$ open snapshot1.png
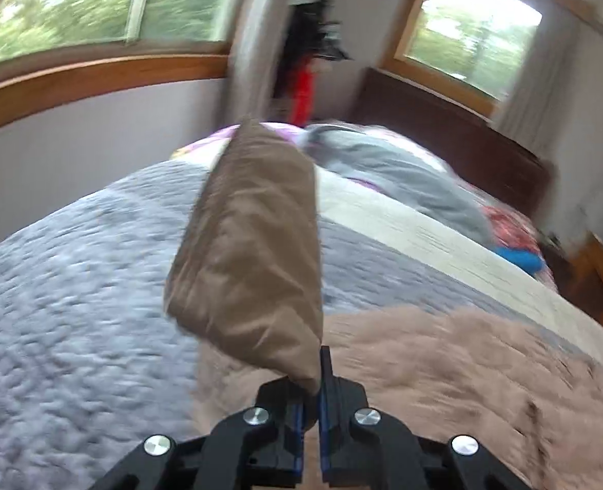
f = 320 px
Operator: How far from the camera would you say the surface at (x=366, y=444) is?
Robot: Somewhere near 0.07 m.
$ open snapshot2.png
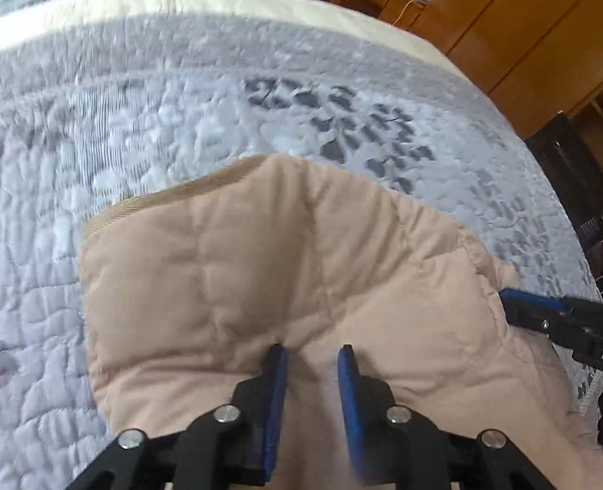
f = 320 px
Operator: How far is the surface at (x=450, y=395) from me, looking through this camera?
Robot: I'd estimate 0.11 m.
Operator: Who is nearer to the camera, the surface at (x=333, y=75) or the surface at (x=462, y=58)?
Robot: Pretty sure it's the surface at (x=333, y=75).
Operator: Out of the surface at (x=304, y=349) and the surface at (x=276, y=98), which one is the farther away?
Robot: The more distant is the surface at (x=276, y=98).
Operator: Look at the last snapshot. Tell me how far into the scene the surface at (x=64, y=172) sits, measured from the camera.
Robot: Its depth is about 0.14 m.
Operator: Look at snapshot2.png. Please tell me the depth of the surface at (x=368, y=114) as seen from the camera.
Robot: Close to 0.27 m.
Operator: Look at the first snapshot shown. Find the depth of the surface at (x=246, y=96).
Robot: 1.56 m, roughly.
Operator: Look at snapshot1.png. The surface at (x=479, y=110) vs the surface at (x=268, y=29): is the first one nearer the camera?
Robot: No
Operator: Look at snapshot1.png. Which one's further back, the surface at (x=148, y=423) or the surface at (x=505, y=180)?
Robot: That would be the surface at (x=505, y=180).
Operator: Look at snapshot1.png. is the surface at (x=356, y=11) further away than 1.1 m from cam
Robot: Yes
